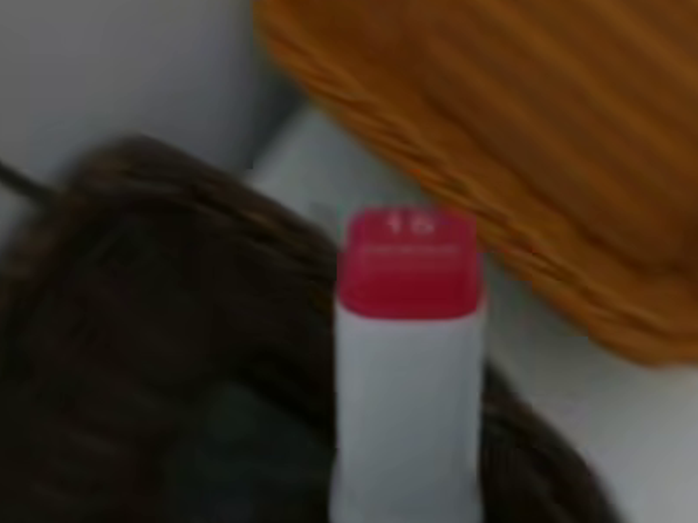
<question>Need the closer of point 601,159 and point 643,323 to the camera.
(A) point 601,159 (B) point 643,323</question>
<answer>(B)</answer>
<question>Estimate the distance that separates point 601,159 and point 581,304.
(A) 8cm (B) 17cm (C) 11cm</question>
<answer>(A)</answer>
<question>What's the depth to point 581,304?
(A) 68cm (B) 34cm</question>
<answer>(B)</answer>
<question>Depth estimate for point 103,197, please.
(A) 9cm (B) 41cm (C) 19cm (D) 91cm</question>
<answer>(B)</answer>
<question>Point 688,47 — depth?
(A) 41cm (B) 69cm (C) 117cm (D) 24cm</question>
<answer>(A)</answer>
<question>Estimate the distance from the camera to point 526,387.
(A) 13cm (B) 37cm (C) 22cm</question>
<answer>(B)</answer>
<question>From the camera, how far is point 14,281?
(A) 9cm (B) 41cm (C) 19cm</question>
<answer>(B)</answer>
